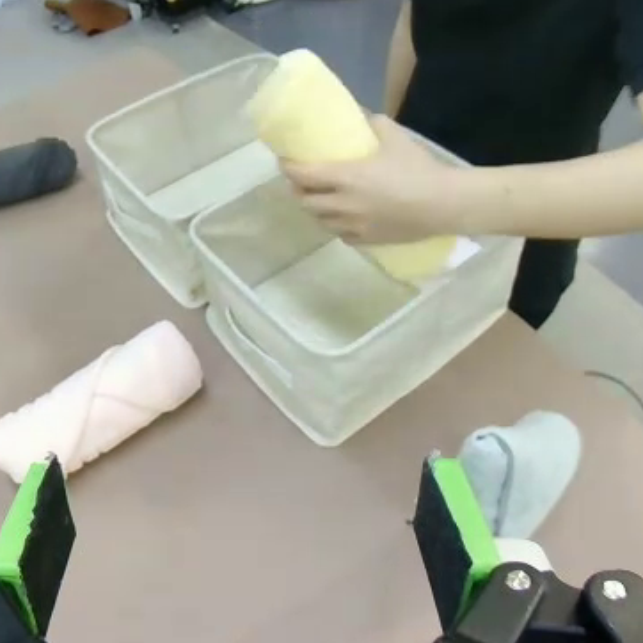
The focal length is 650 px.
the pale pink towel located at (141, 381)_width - 7.8 centimetres
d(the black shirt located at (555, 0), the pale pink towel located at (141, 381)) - 56.3 centimetres
